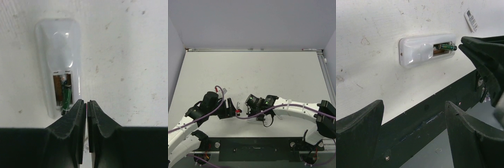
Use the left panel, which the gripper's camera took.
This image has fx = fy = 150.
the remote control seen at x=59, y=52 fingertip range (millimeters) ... 62
